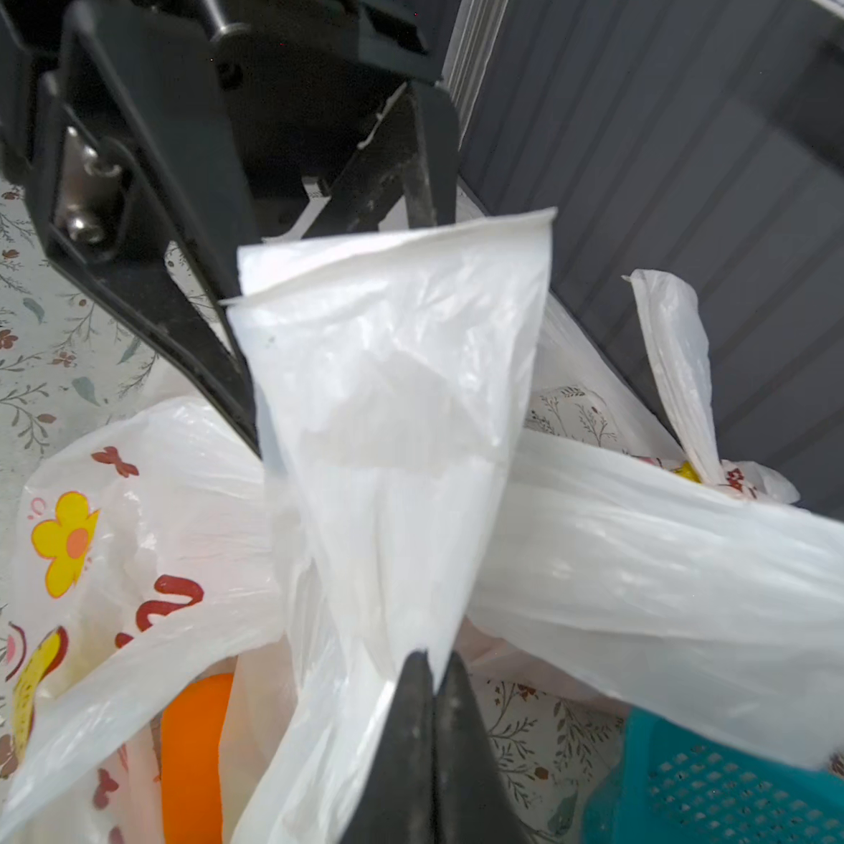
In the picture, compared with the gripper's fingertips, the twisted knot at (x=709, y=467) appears higher.
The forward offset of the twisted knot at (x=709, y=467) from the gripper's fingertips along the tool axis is 19.8 centimetres.
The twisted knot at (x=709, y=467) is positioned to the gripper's right.
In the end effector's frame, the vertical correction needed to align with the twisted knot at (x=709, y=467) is 8.2 centimetres down.
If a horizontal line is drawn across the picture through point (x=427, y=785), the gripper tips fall above it.
